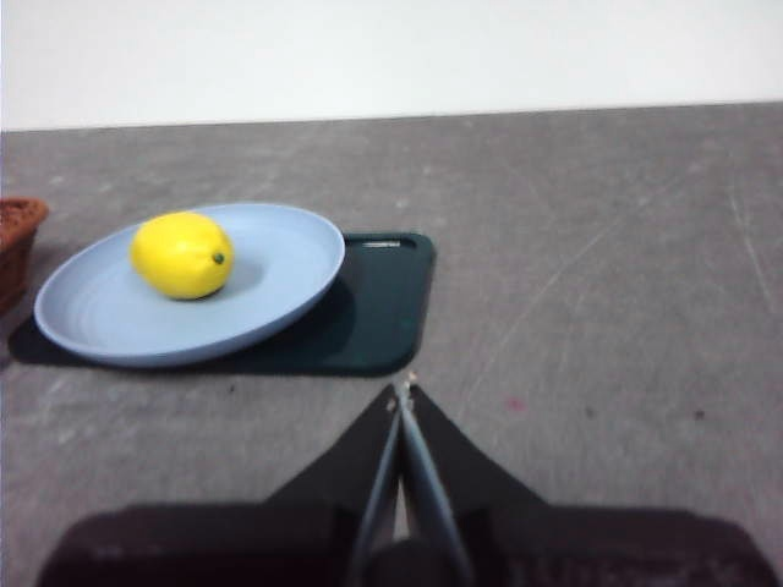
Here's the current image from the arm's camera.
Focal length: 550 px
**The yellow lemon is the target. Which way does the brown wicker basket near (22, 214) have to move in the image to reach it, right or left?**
right

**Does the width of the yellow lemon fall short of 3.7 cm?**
nope

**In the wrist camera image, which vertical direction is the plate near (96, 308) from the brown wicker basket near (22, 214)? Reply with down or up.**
down

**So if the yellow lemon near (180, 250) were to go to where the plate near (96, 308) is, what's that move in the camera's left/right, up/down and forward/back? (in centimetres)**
left 6.5 cm, down 3.8 cm, forward 2.2 cm

